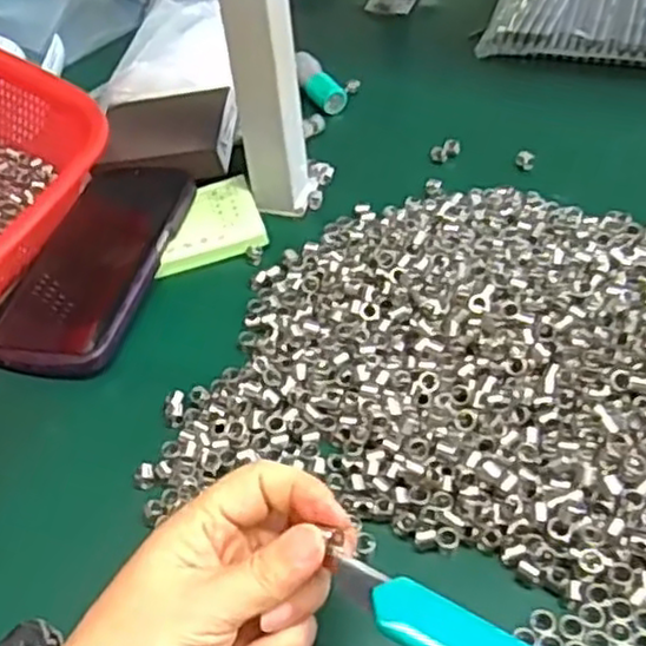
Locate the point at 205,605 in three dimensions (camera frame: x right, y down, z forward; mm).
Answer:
(-39, 94, 268)

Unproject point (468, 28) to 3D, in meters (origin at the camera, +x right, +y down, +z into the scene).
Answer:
(0.128, -0.259, 0.733)

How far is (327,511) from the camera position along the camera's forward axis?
0.941 feet

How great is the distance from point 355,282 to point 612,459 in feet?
0.552

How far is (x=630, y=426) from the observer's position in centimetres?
37.3

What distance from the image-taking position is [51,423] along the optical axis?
0.450 m

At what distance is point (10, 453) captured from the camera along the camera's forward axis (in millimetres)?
433

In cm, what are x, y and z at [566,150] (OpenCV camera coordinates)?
(17.1, -12.1, 58.4)

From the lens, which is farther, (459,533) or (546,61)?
(546,61)

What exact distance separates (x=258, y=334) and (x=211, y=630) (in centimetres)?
21.6

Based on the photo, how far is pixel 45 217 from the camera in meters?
0.484

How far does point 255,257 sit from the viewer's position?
0.515 meters

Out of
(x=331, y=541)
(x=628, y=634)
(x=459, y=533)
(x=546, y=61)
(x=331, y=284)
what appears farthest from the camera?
(x=546, y=61)

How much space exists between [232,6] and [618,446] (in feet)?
0.997

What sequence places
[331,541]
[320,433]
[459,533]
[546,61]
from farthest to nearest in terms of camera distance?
1. [546,61]
2. [320,433]
3. [459,533]
4. [331,541]

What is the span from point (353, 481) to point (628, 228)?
0.776 feet

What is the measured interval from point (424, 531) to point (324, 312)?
0.143m

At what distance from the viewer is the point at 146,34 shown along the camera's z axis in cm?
67.1

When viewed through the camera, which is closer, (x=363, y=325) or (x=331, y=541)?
(x=331, y=541)

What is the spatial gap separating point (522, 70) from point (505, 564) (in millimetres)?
456

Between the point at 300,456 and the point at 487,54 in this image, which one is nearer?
the point at 300,456

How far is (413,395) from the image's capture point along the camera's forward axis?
1.360 ft

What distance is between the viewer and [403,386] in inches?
16.39
